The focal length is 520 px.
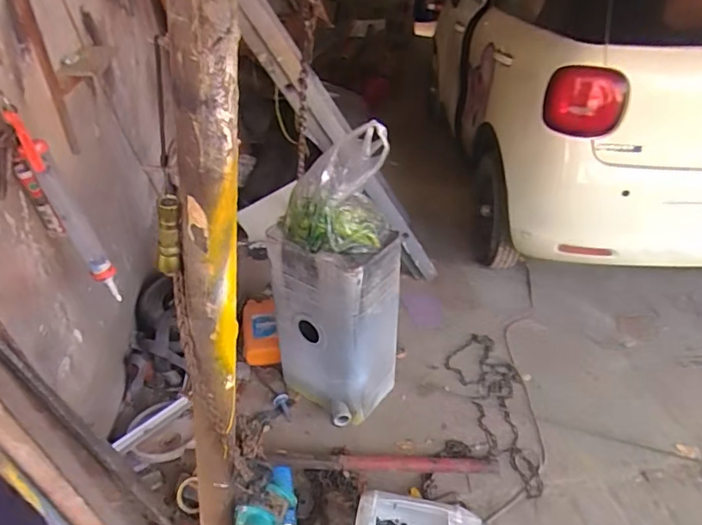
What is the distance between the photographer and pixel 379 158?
56.32 inches

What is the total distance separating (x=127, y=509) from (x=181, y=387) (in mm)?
674

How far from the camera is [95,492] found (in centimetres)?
113.9

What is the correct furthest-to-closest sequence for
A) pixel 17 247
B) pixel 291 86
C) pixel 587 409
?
pixel 291 86
pixel 587 409
pixel 17 247

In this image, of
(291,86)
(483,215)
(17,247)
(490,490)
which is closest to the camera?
(17,247)

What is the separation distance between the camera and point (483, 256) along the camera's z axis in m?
2.408

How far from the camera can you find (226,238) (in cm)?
71.3

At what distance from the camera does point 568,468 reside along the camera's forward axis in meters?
1.597

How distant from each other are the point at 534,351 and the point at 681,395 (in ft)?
1.621

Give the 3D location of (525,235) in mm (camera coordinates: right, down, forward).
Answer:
(696, -106, 2077)

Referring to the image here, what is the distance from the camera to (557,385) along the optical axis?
1878 mm

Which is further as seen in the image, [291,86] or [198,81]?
[291,86]

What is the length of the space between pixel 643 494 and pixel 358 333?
3.138 feet

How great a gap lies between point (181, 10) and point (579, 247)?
68.68 inches

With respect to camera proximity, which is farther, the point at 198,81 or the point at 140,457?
the point at 140,457

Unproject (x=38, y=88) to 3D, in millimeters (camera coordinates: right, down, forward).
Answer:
(-914, -510, 1500)

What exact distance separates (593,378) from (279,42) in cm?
168.6

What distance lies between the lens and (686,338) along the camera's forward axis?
201.5 cm

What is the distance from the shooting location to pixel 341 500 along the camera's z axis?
1.515m

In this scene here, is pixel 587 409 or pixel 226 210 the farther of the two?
pixel 587 409

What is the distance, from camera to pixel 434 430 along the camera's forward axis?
1710 millimetres

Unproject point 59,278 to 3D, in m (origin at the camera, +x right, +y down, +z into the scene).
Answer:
(-0.832, 0.047, 1.469)

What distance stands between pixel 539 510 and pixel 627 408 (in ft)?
1.772
